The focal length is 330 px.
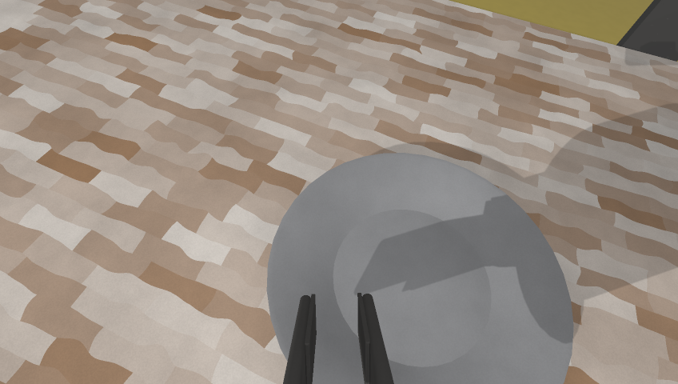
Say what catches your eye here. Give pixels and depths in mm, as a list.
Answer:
- plate (421, 275): 202 mm

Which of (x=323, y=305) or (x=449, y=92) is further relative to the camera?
(x=449, y=92)

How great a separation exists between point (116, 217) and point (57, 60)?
0.605ft

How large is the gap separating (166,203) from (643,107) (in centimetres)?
41.7

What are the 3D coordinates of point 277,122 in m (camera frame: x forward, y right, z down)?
(0.269, -0.050, -0.057)

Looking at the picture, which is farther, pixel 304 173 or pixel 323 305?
pixel 304 173

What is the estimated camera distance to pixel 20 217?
21.0cm

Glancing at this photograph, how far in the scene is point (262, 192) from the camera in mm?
232

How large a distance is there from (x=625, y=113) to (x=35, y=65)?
0.525 metres

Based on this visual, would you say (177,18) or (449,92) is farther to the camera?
(177,18)

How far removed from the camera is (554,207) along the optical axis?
241 mm

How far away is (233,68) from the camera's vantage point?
0.301 m

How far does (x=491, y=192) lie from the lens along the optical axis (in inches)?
8.73

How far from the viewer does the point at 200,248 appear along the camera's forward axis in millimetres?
206

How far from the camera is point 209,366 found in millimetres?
172

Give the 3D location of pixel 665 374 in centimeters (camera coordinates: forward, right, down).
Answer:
(18.5, 18.2, 10.1)

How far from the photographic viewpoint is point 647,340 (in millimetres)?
194

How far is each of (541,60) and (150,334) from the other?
0.407 meters
